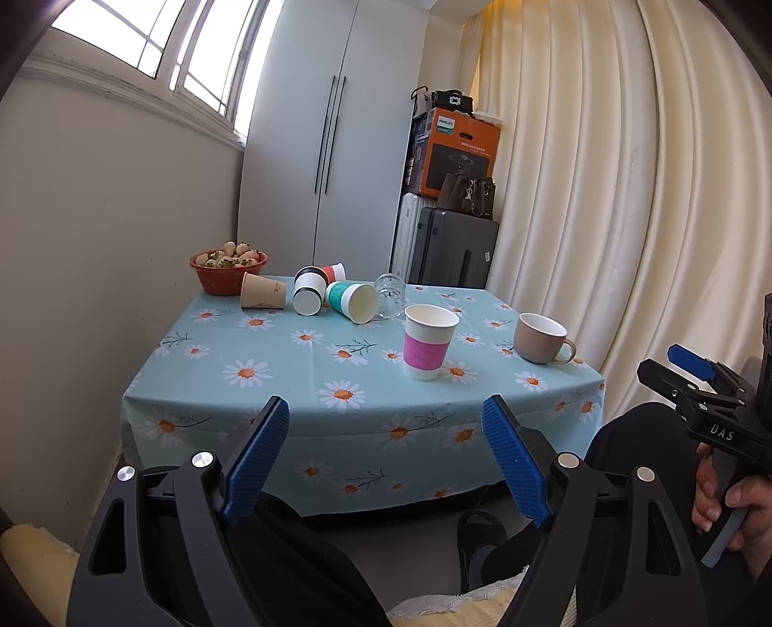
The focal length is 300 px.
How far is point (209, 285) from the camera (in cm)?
54.2
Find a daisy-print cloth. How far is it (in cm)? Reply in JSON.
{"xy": [374, 438], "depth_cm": 35.7}
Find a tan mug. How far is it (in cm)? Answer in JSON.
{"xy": [540, 338], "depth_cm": 46.9}
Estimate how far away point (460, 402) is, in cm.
37.6
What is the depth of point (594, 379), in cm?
46.9
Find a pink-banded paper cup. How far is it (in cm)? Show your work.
Location: (430, 325)
Edges: (408, 376), (435, 305)
Span in the image = √((435 − 408)² + (376 − 305)²) = 76 px
Real span ≈ 10.6 cm
Depth = focal length × real span / span in the image = 300 × 10.6 / 76 = 41.8 cm
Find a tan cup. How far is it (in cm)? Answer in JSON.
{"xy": [261, 293], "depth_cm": 51.4}
